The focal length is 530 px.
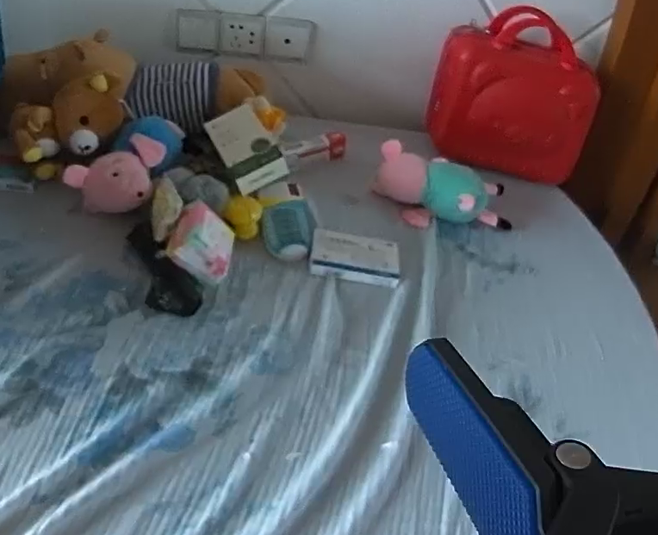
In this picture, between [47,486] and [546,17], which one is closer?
[47,486]

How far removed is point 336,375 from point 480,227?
38.9cm

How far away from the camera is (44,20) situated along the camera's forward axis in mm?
846

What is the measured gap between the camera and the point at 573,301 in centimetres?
77.5

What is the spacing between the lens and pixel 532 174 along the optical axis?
0.959m

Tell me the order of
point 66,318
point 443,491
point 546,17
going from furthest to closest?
point 546,17, point 66,318, point 443,491

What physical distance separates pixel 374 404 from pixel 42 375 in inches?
14.59

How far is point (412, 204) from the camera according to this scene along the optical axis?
859mm

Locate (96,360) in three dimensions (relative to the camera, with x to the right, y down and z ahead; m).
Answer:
(-0.255, 0.111, 0.551)

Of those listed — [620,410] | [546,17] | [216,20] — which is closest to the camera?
[620,410]

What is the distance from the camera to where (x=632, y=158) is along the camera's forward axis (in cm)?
101.9

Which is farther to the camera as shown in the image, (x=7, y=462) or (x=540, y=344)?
(x=540, y=344)

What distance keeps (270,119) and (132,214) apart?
26.9cm

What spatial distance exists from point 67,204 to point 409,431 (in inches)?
22.29

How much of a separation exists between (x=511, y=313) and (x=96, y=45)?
77.4 cm

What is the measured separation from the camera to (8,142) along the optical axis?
771 mm

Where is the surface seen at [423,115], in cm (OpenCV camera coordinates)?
(20.4, -30.2, 106.0)

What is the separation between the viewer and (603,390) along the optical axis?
0.663 metres

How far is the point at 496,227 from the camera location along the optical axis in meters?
0.864

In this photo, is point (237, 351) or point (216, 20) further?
point (216, 20)

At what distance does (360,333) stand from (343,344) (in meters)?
0.029

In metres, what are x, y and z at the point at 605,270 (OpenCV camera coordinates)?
(0.492, 0.023, 0.846)

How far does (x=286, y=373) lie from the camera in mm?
600
